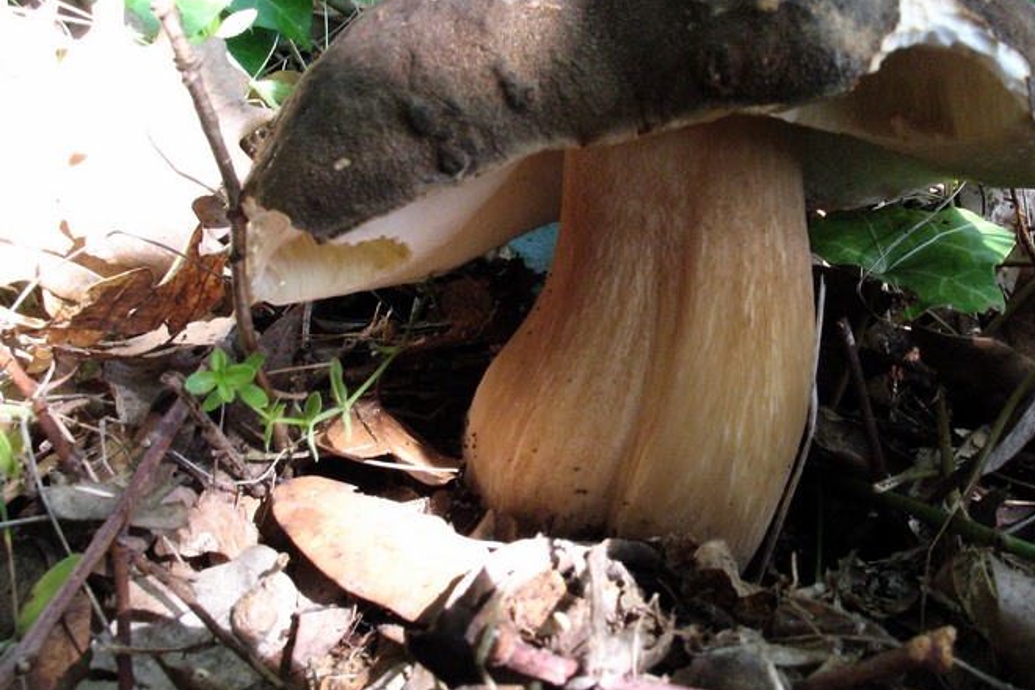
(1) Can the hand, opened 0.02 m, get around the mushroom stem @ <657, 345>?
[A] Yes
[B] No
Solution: [B] No
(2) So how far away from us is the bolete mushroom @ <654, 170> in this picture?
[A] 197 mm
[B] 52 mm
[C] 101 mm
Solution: [A] 197 mm
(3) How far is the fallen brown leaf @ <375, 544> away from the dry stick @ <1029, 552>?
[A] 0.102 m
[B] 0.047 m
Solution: [A] 0.102 m
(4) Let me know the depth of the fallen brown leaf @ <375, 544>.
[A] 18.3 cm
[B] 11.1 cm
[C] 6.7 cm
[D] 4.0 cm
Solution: [A] 18.3 cm
